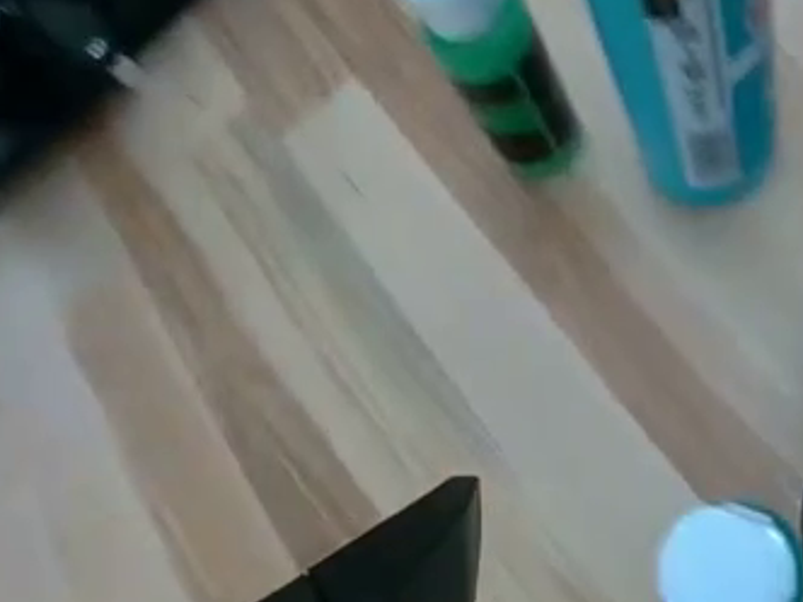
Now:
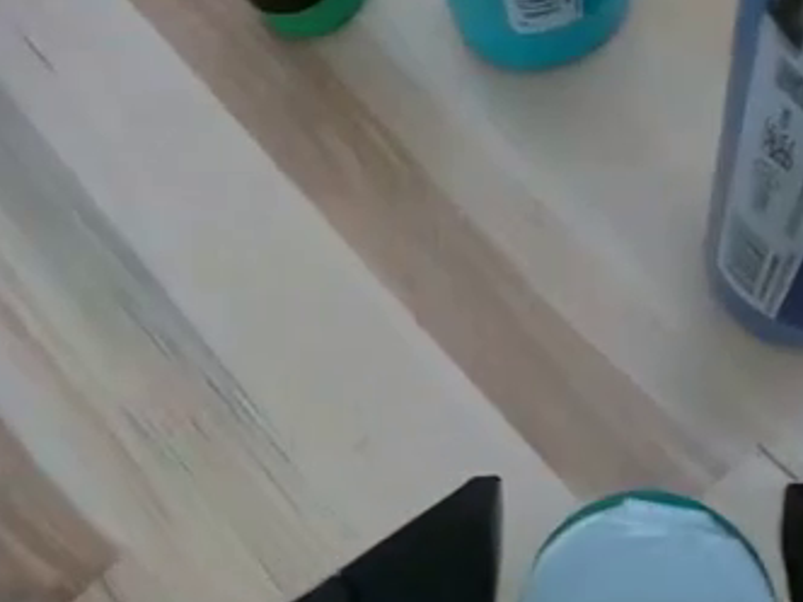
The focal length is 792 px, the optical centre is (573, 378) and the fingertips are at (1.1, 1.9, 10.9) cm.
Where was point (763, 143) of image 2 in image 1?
out of view
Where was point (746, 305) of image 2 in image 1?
out of view
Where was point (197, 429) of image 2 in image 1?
[454, 453]
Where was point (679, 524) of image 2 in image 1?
[755, 519]
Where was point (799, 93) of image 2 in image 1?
out of view
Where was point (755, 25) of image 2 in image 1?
out of view
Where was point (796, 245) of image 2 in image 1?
out of view
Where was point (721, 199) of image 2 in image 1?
out of view
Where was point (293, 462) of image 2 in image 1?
[518, 481]
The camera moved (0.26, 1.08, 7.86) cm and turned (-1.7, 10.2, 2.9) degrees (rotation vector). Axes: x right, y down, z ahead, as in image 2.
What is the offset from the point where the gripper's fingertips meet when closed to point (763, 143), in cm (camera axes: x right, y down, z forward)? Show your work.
Same point in image 1: out of view, so can't triangulate
Depth by eye ≈ 11.5 cm
Right of the camera = (x − centre x) × depth / focal length = (763 − 573) × 11.5 / 792 = 2.8 cm
Down from the camera = (y − centre y) × depth / focal length = (143 − 378) × 11.5 / 792 = -3.4 cm
Offset = (right, down, depth) − fingertips = (2.8, -3.4, 11.5) − (1.1, 1.9, 10.9) = (1.7, -5.3, 0.6) cm
Between the fingers? no
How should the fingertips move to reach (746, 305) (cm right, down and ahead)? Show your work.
Same point in image 1: out of view, so can't triangulate
Depth by eye ≈ 17.6 cm
Right of the camera = (x − centre x) × depth / focal length = (746 − 573) × 17.6 / 792 = 3.8 cm
Down from the camera = (y − centre y) × depth / focal length = (305 − 378) × 17.6 / 792 = -1.6 cm
Offset = (right, down, depth) − fingertips = (3.8, -1.6, 17.6) − (1.1, 1.9, 10.9) = (2.7, -3.5, 6.7) cm
Between the fingers? no
